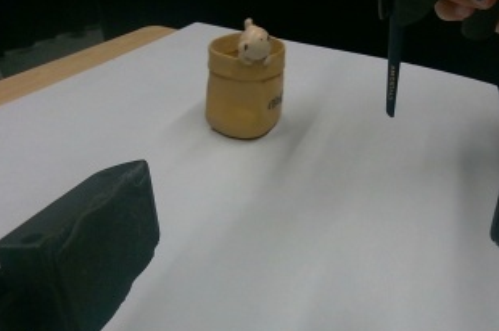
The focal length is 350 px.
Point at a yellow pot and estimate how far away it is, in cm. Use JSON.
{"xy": [245, 90], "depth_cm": 31.3}
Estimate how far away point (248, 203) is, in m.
0.28
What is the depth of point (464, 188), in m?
0.32
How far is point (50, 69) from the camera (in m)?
0.46
